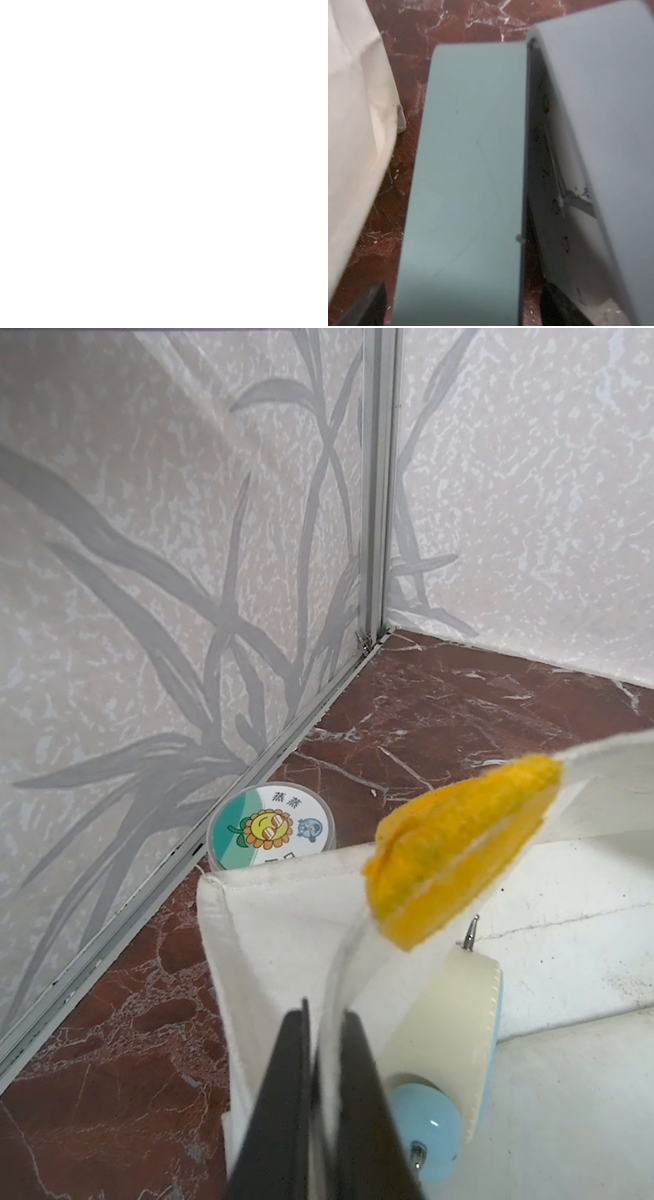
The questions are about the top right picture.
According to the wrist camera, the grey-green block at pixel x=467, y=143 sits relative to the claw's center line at 59 millimetres up.
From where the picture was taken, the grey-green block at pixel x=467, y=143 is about 84 millimetres away.
